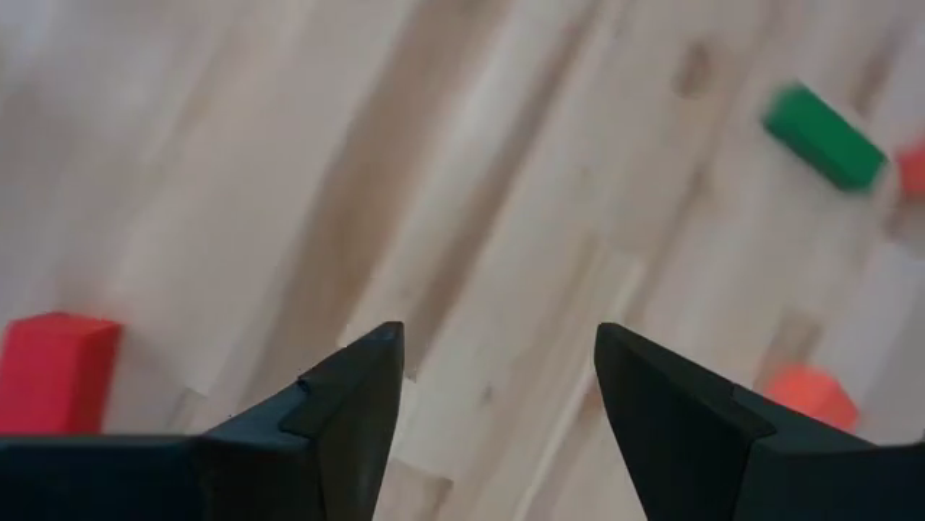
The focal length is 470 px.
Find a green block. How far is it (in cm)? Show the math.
Pixel: (824, 136)
Edge pixels: (772, 98), (876, 183)
Size in pixels = √((876 - 772)² + (183 - 98)²) = 134 px
Actual size ≈ 7.9 cm
Distance from the camera = focal length × actual size / size in pixels = 470 × 7.9 / 134 = 27.7 cm
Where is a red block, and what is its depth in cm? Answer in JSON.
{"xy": [52, 372], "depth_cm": 18.0}
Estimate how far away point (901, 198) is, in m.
0.287
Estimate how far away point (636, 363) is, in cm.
8.7
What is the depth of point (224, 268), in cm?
21.6
